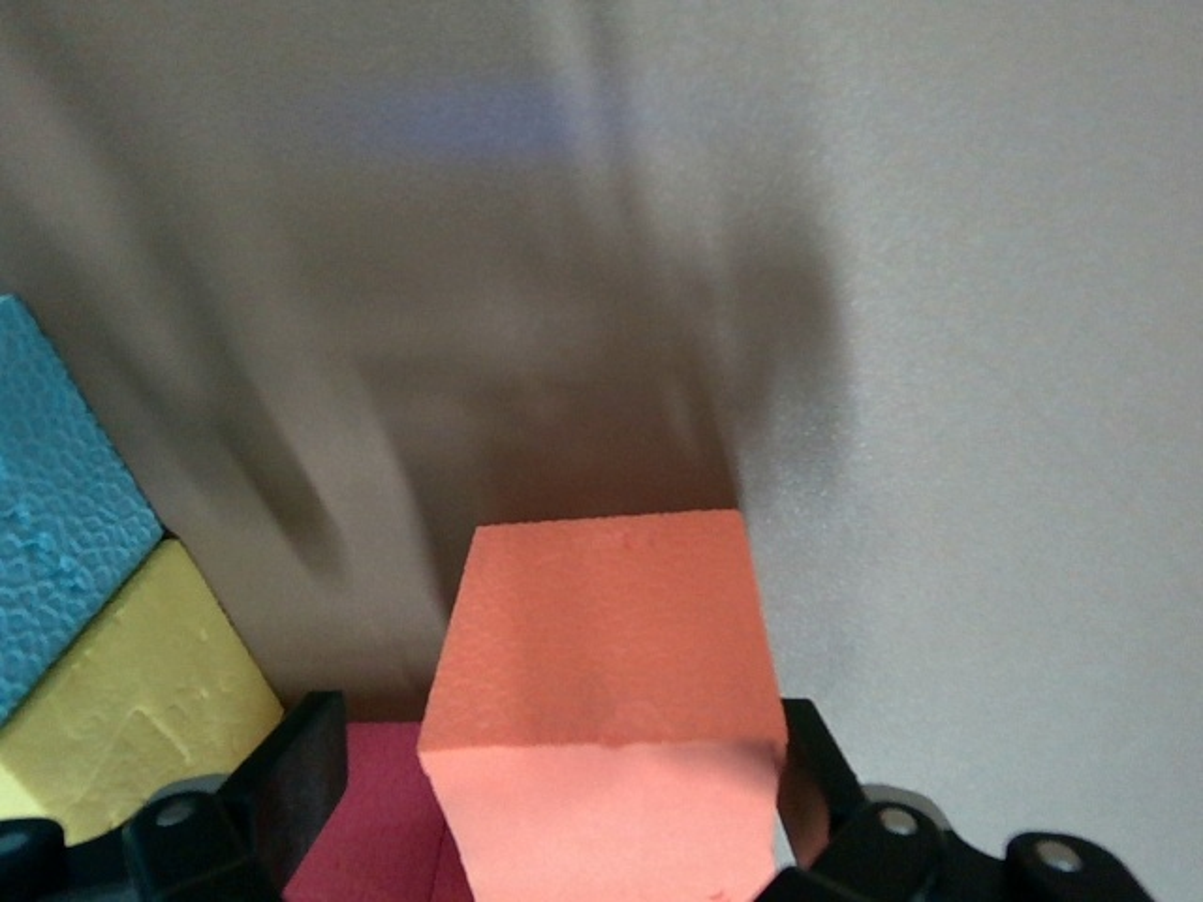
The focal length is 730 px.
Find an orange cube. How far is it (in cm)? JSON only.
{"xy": [602, 698], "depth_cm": 12.1}
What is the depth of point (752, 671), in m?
0.124
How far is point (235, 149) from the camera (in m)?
0.120
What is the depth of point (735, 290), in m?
0.132
